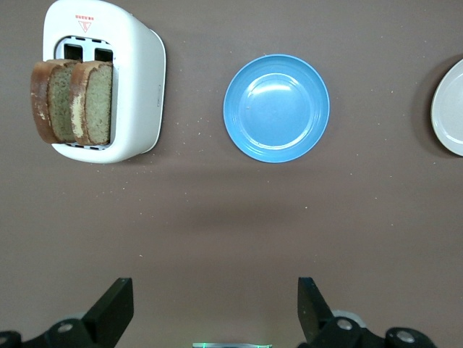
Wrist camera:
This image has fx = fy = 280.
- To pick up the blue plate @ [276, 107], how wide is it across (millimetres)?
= 198
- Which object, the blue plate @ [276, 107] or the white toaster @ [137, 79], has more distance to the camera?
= blue plate
